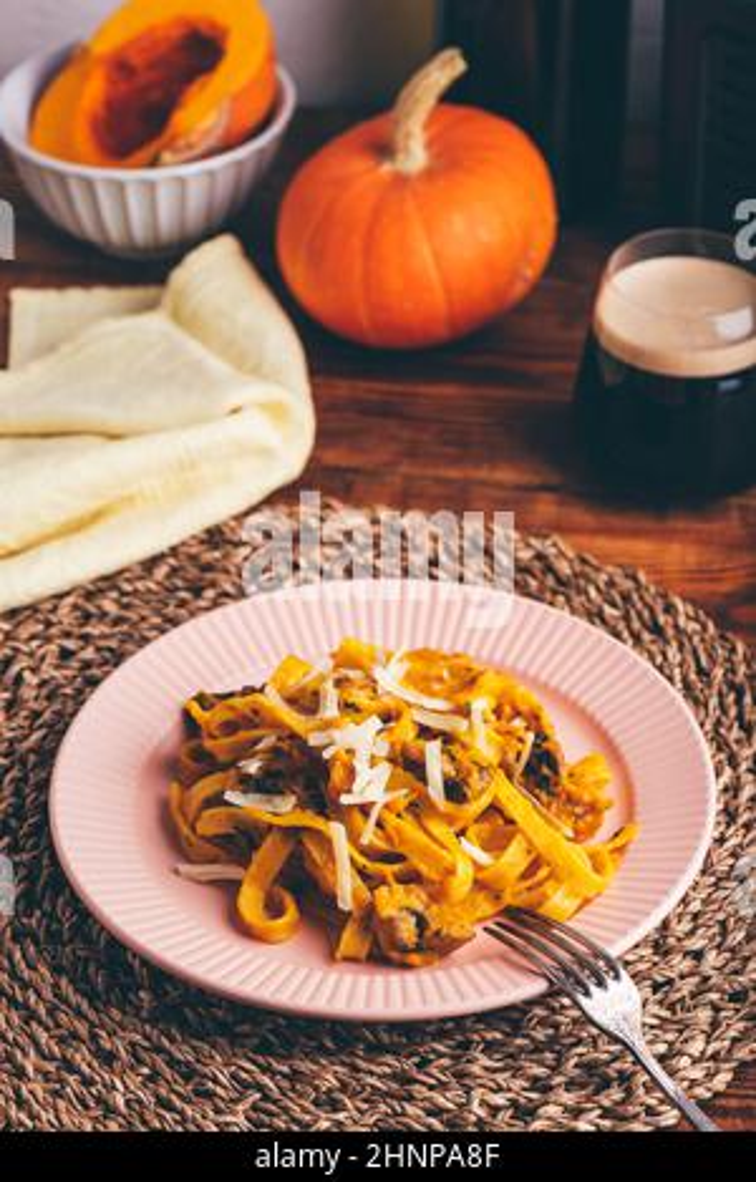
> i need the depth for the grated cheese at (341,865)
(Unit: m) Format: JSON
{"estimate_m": 1.12}
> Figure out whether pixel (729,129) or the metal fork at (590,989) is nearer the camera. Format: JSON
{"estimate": "metal fork at (590,989)"}
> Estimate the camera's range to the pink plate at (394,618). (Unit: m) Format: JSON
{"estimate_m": 1.29}
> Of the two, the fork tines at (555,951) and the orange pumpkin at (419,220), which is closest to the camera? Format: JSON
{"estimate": "fork tines"}
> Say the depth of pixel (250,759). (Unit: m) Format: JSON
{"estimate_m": 1.17}
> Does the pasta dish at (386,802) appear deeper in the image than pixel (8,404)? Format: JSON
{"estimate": false}
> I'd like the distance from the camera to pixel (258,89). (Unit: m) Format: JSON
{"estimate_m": 1.58}
